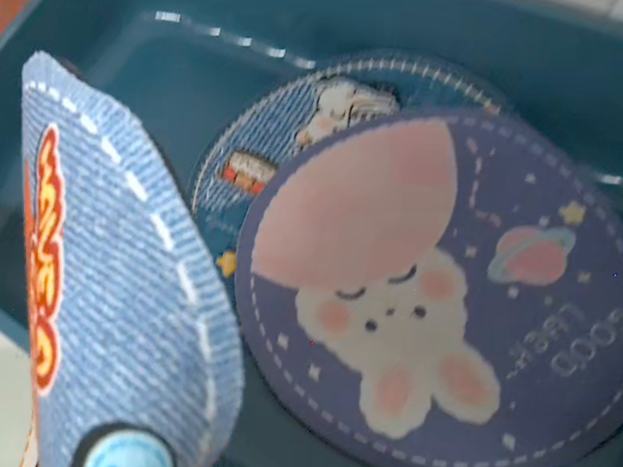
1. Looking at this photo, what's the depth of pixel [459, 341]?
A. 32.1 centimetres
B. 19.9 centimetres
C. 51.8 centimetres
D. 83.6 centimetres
A. 32.1 centimetres
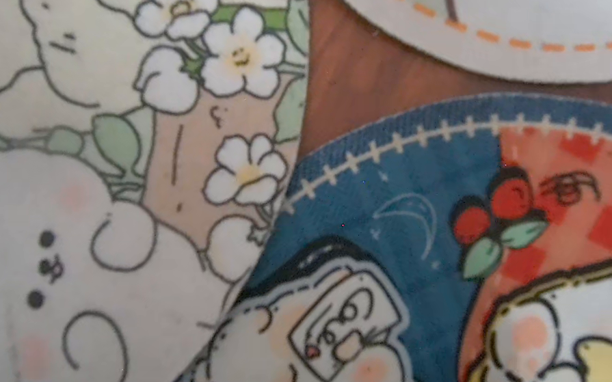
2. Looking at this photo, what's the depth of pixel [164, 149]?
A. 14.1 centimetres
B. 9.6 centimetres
B. 9.6 centimetres
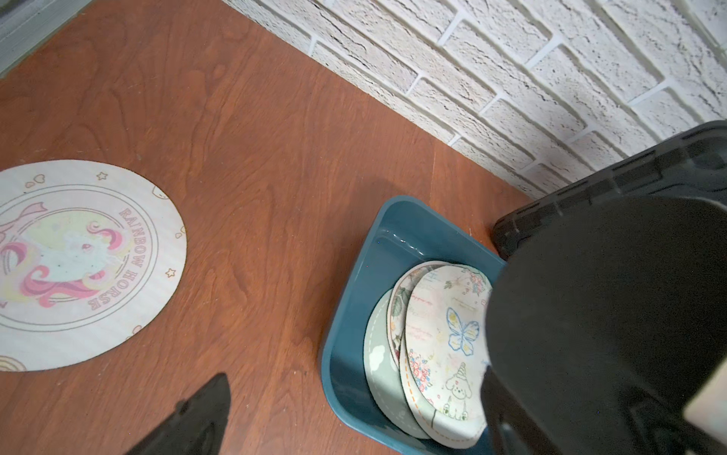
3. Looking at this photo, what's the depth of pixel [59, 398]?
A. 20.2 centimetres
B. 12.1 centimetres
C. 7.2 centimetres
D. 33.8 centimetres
A. 20.2 centimetres
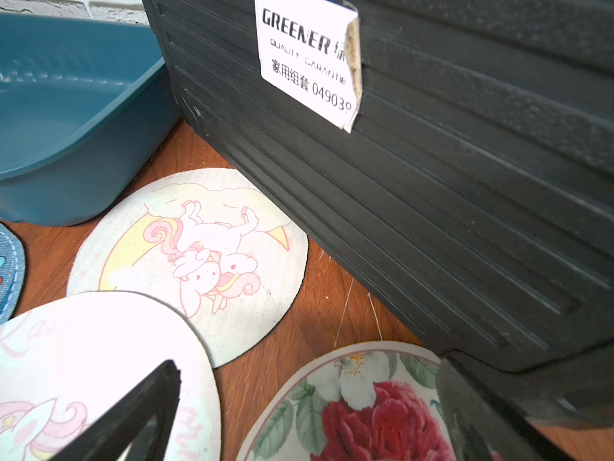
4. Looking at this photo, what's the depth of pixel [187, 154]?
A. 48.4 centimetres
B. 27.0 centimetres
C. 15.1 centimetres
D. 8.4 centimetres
B. 27.0 centimetres
